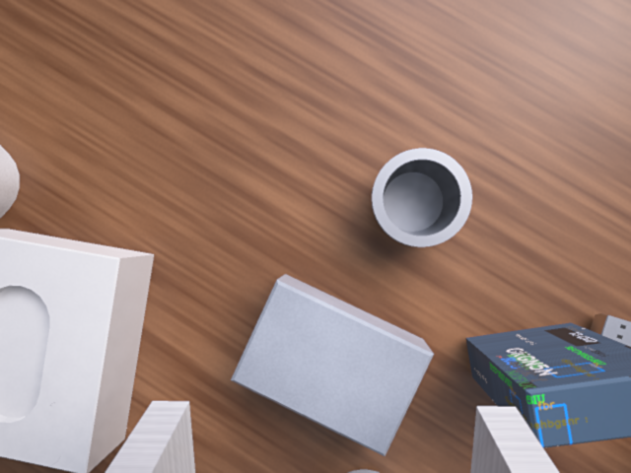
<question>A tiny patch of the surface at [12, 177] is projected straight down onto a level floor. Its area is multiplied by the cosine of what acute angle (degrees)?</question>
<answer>90</answer>
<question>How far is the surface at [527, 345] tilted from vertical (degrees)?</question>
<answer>0</answer>
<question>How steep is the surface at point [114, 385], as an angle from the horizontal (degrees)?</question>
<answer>90</answer>
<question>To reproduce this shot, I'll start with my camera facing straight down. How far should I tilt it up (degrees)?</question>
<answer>4</answer>
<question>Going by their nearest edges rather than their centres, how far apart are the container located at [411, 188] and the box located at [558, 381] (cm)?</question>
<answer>4</answer>
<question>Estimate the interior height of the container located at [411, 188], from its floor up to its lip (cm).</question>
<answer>2</answer>
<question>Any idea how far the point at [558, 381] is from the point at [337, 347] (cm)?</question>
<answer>6</answer>
